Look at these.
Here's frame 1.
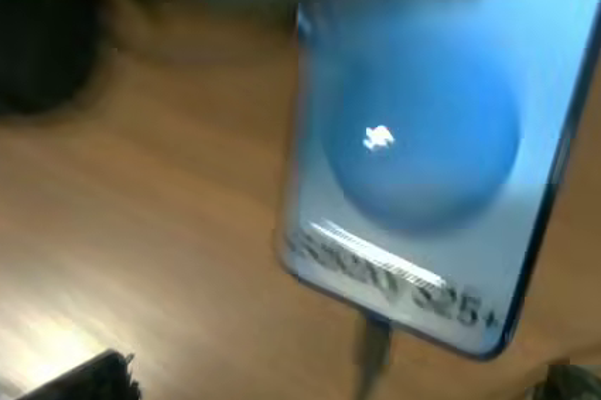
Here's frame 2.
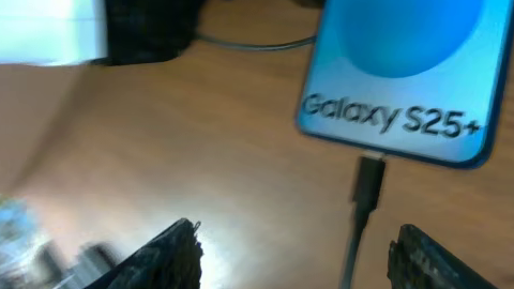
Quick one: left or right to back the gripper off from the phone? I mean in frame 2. left
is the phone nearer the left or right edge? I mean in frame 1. right
